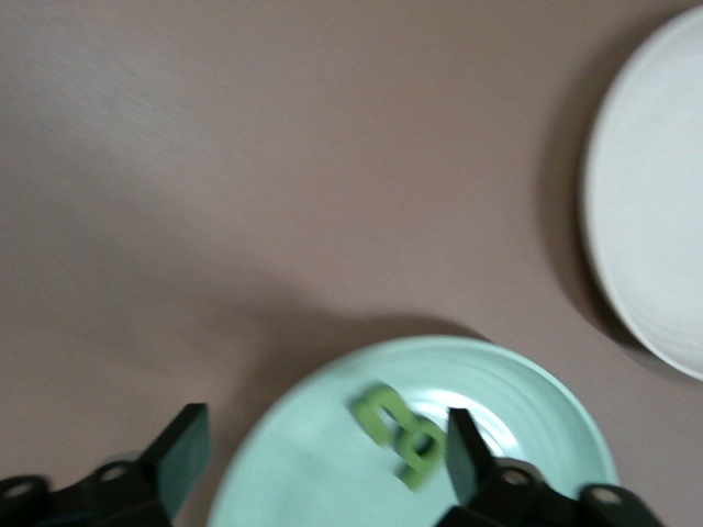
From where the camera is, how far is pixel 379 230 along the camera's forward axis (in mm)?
214

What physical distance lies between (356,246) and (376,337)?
4.7cm

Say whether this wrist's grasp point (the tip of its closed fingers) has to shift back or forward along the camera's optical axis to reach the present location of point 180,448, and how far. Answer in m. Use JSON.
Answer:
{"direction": "back", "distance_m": 0.035}

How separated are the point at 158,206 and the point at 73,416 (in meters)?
0.103

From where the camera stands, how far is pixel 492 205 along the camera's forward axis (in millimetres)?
224

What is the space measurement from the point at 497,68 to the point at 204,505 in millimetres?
265

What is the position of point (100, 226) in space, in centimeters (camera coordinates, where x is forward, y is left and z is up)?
(19.1, 11.5, 1.9)

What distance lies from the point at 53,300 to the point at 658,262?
310 mm

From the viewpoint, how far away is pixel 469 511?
0.293 feet

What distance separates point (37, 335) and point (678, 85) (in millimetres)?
351

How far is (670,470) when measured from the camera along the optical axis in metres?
0.253

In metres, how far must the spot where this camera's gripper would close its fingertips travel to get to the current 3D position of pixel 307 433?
0.043

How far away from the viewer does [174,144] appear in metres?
0.195

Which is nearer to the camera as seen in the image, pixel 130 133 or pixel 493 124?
pixel 130 133

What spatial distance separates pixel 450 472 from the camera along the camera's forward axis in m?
0.144

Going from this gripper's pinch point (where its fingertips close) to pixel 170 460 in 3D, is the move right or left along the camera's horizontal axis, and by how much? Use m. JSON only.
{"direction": "left", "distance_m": 0.043}

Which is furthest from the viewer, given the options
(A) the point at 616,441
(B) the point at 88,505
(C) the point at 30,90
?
(A) the point at 616,441

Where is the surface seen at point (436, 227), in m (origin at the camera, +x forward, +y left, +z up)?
(0.219, -0.042, 0.021)

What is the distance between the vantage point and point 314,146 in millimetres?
207

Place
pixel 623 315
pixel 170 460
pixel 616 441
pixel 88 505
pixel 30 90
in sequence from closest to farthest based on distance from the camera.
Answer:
1. pixel 88 505
2. pixel 170 460
3. pixel 30 90
4. pixel 623 315
5. pixel 616 441

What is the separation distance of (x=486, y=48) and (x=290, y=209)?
132mm

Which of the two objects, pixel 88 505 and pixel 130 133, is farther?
pixel 130 133

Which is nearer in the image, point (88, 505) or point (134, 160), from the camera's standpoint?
point (88, 505)

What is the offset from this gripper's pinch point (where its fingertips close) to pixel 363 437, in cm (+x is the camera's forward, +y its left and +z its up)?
(4.6, -1.4, -2.2)

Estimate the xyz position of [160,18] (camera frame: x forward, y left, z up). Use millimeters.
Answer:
(192, 88, 114)

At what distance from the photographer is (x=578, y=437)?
8.38 inches

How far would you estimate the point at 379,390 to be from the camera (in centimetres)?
20.6
